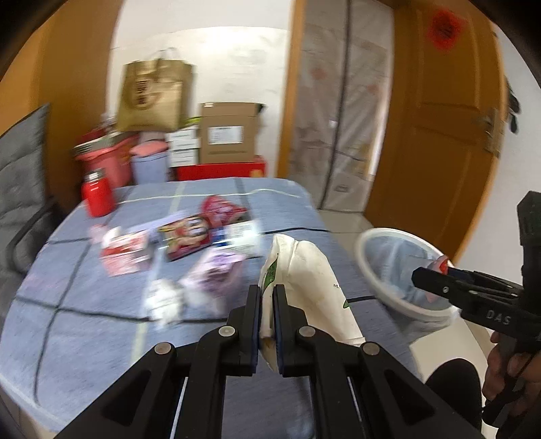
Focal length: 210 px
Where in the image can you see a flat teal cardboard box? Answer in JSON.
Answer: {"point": null}
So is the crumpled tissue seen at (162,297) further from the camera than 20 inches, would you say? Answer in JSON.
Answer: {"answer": false}
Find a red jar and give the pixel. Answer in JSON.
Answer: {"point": [98, 198]}
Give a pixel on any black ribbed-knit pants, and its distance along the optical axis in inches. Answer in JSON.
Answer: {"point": null, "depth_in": null}
